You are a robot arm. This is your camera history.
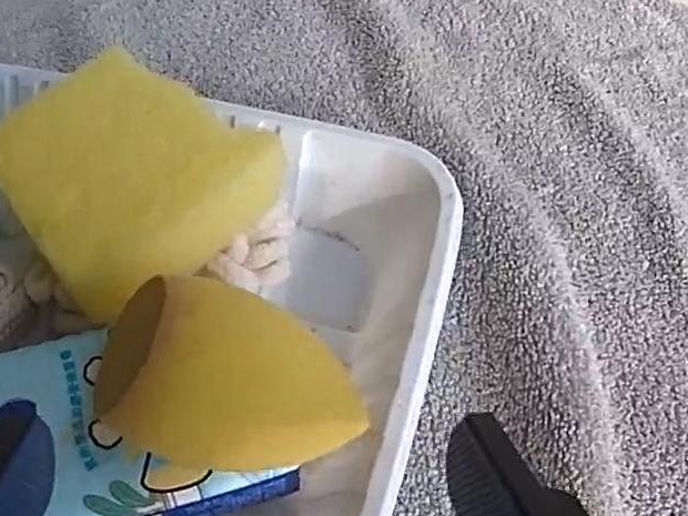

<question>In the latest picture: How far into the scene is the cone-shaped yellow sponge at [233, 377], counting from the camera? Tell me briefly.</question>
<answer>That's 12.6 cm.</answer>
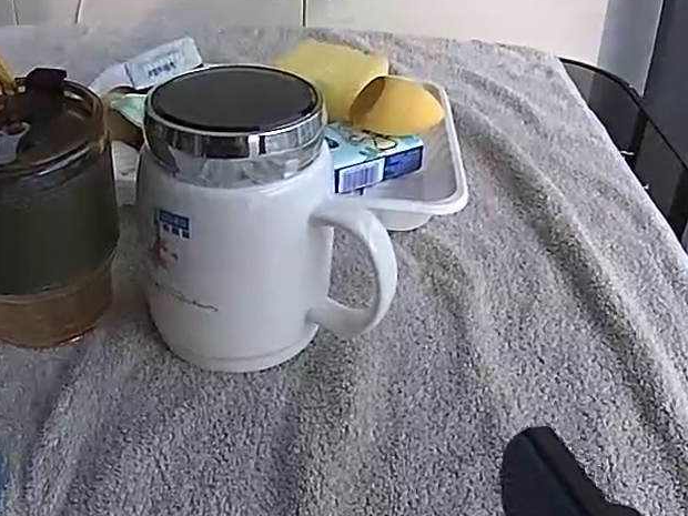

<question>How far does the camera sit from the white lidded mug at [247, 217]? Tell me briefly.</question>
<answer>It's about 26.4 cm away.</answer>
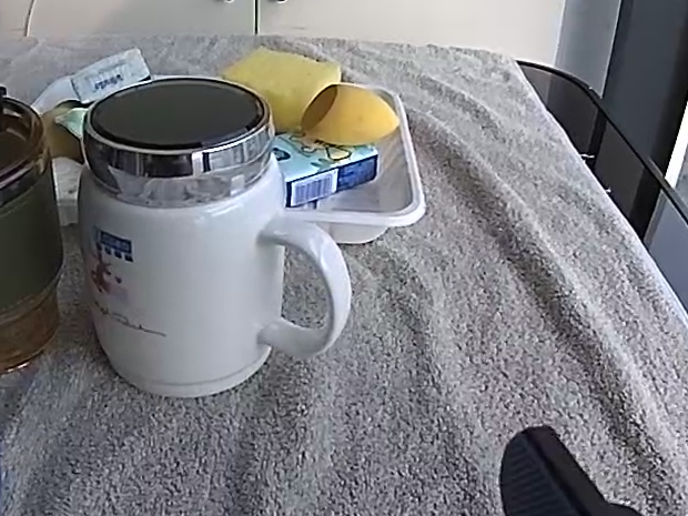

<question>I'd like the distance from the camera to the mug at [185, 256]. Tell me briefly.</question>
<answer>I'd say 25.4 cm.</answer>
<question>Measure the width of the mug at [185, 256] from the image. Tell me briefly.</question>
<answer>About 9.0 cm, judging by the image.</answer>
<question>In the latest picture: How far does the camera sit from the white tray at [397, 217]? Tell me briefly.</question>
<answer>It's roughly 35.9 cm from the lens.</answer>
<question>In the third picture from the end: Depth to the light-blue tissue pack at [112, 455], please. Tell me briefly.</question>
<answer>About 15.1 cm.</answer>
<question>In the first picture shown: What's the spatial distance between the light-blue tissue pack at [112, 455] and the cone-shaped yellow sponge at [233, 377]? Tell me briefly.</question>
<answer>4.5 cm</answer>
